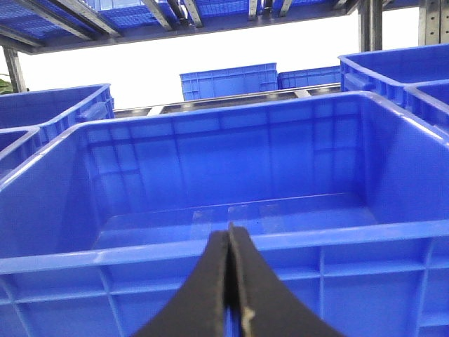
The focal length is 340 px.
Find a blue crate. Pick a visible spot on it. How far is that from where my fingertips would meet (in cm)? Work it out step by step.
Where the fingertips would meet: at (231, 255), depth ≈ 11.7 cm
Blue crate: at (251, 78), depth ≈ 156.5 cm
Ahead = object depth − fingertip depth = 156.5 − 11.7 = 144.8 cm
Right of the fingertips ≈ 12.9 cm
Down from the fingertips ≈ -40.1 cm
Distance = √(ahead² + right² + down²) = √(144.8² + 12.9² + (-40.1)²) = 150.8 cm
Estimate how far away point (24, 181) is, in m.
0.368
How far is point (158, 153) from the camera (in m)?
0.522
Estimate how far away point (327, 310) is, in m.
0.236
